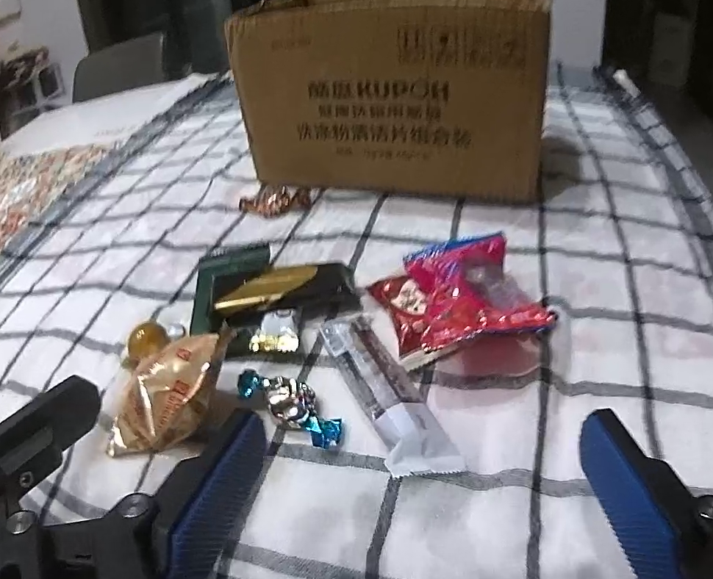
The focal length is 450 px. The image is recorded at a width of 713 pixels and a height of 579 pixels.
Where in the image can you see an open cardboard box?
(395, 95)

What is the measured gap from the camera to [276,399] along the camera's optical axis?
0.665ft

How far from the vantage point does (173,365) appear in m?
0.198

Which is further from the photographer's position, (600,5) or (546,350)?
(600,5)

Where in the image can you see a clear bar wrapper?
(387,382)

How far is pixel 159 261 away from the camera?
331 millimetres

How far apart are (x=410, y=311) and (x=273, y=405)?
84 millimetres

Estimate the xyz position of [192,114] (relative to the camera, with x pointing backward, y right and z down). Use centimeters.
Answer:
(-60.6, -25.0, -25.4)

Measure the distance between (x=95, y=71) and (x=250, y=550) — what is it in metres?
1.186

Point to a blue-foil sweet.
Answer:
(292,404)

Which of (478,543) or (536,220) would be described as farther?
(536,220)

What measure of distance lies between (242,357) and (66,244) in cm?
27.6

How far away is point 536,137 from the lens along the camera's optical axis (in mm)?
275

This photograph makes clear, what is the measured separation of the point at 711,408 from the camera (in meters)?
0.169

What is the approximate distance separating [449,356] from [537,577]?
11.9 cm

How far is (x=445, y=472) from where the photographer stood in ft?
0.570

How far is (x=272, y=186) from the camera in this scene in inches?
15.23

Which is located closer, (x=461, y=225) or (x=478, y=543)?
(x=478, y=543)

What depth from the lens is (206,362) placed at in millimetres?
201

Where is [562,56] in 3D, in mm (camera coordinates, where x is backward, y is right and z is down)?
(-1211, 640, -758)
